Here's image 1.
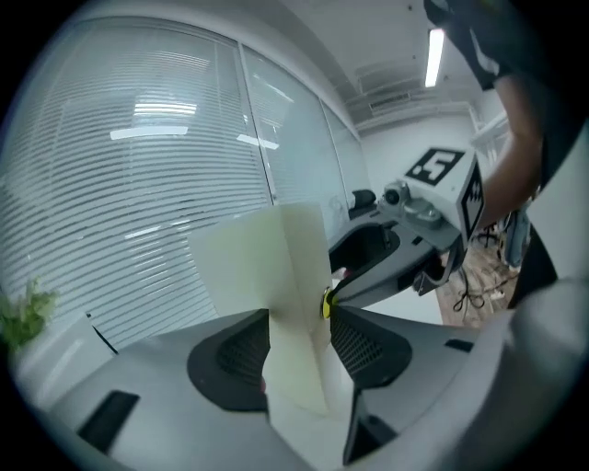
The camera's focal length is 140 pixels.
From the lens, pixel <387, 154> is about 262.3 centimeters away.
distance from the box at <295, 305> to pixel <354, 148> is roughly 290.8 centimeters
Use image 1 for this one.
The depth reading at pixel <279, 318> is 8.9 centimeters.
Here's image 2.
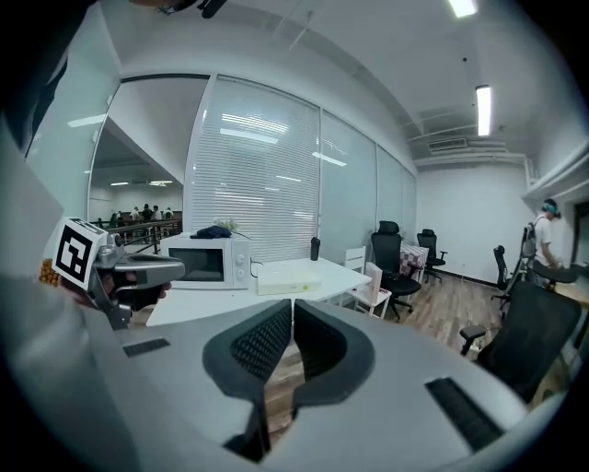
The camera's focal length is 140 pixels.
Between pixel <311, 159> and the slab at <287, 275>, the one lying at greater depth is pixel <311, 159>.
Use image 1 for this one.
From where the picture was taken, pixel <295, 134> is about 81.3 centimeters away.
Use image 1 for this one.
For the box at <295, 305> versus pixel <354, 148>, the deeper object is pixel <354, 148>.
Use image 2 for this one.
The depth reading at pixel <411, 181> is 257.1 centimeters.
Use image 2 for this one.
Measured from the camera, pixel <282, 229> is 119.4 centimeters away.
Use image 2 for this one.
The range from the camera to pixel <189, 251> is 55.4 centimeters.
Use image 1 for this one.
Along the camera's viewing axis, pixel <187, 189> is 37.0 centimeters out.
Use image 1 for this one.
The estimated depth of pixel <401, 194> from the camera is 12.9 centimeters.
